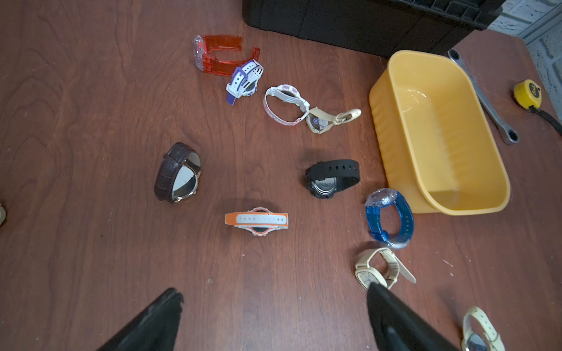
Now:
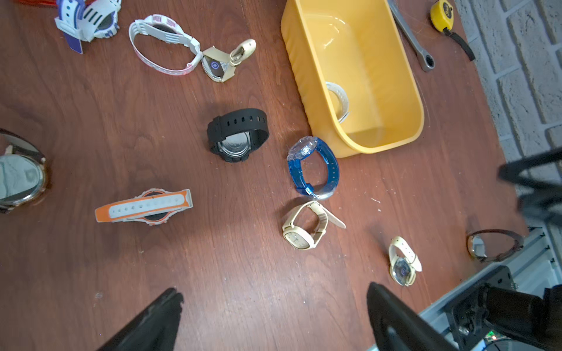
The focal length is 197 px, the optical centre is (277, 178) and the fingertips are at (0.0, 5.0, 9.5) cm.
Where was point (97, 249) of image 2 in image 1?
[215, 244]
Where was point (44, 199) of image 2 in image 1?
[192, 199]
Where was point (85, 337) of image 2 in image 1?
[195, 312]
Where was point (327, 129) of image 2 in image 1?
[408, 185]
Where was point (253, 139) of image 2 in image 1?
[338, 182]
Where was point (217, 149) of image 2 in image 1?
[310, 186]
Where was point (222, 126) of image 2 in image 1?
[324, 169]
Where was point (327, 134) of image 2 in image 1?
[407, 189]
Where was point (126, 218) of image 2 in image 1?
[242, 225]
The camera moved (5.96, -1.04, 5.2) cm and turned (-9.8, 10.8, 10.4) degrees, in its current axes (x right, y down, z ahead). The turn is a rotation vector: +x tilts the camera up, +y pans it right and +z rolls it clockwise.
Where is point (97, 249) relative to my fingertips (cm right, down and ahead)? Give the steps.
Same point in image 1: (215, 244)
Lens distortion: small
Corrected for the turn = (215, 244) rotated by (9.8, -10.8, -10.4) degrees = (186, 225)
Parallax in x = 186 - 97 = 89 px
Pixels from centre = 186 - 277 = -91 px
Depth = (focal length · move right - pixels from centre · move ahead) / parallax = (197 · 5.96 - (-91) · 5.2) / 89 = (1174.12 - (-473.2)) / 89 = 1647.32 / 89 = 18.5 cm
Right of the camera ≈ -17.0 cm
Down from the camera ≈ 6.2 cm
From the fingertips = (right, down, depth) - fingertips = (-17.0, 6.2, 18.5) - (0.0, 5.0, 9.5) = (-17.0, 1.2, 9.0) cm
If I closed now, would that point be between the fingertips? no
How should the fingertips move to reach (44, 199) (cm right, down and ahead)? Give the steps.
Same point in image 1: (192, 199)
Lens distortion: small
Corrected for the turn = (192, 199) rotated by (9.8, -10.8, -10.4) degrees = (148, 186)
Parallax in x = 148 - 44 = 104 px
Pixels from centre = 148 - 277 = -129 px
Depth = (focal length · move right - pixels from centre · move ahead) / parallax = (197 · 5.96 - (-129) · 5.2) / 104 = (1174.12 - (-670.8)) / 104 = 1844.92 / 104 = 17.7 cm
Right of the camera ≈ -21.1 cm
Down from the camera ≈ 1.7 cm
From the fingertips = (right, down, depth) - fingertips = (-21.1, 1.7, 17.7) - (0.0, 5.0, 9.5) = (-21.1, -3.3, 8.2) cm
If I closed now, would that point be between the fingertips? no
